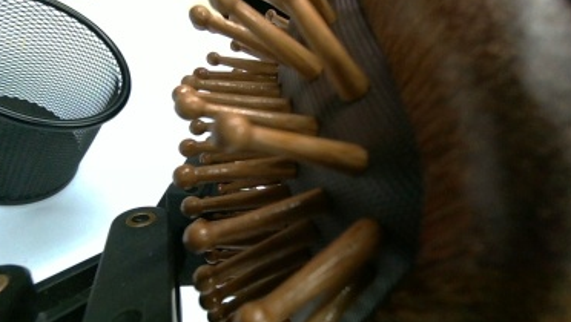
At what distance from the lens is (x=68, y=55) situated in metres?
0.209

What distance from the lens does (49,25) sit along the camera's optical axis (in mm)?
192

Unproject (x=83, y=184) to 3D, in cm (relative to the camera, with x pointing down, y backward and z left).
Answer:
(1.8, -24.7, 15.3)

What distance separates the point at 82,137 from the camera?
0.606 feet

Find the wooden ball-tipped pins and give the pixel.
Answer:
(260, 183)

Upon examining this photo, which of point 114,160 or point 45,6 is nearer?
point 45,6

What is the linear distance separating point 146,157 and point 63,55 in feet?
0.362

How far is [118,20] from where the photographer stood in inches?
14.11

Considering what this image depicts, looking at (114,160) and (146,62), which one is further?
(146,62)

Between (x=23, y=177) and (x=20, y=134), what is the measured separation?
4.7 centimetres

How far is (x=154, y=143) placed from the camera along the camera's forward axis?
1.020 feet

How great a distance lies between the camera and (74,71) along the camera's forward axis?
8.50 inches

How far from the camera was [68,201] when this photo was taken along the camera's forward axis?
0.233 metres

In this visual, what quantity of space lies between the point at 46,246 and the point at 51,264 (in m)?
0.013

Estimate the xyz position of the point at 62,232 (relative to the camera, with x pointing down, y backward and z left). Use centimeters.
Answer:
(4.8, -22.1, 15.2)

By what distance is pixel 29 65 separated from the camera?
21.2 centimetres

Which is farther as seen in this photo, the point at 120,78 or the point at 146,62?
the point at 146,62

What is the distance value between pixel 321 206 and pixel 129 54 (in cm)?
34.4
